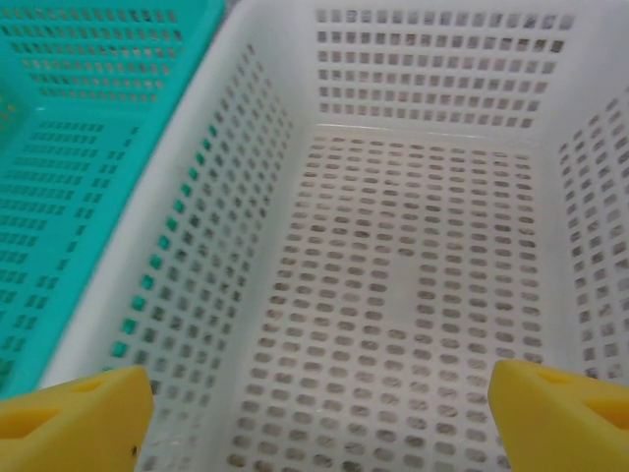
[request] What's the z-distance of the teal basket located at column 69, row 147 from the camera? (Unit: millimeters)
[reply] 346 millimeters.
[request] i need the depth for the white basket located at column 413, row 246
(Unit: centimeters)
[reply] 26.4 centimeters.
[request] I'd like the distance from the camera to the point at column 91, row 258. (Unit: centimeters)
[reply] 16.5 centimeters.
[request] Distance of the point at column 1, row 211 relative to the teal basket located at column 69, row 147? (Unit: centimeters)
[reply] 7.7 centimeters.
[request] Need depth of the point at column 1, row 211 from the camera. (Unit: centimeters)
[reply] 31.6 centimeters.
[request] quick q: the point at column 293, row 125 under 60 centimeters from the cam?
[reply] Yes.
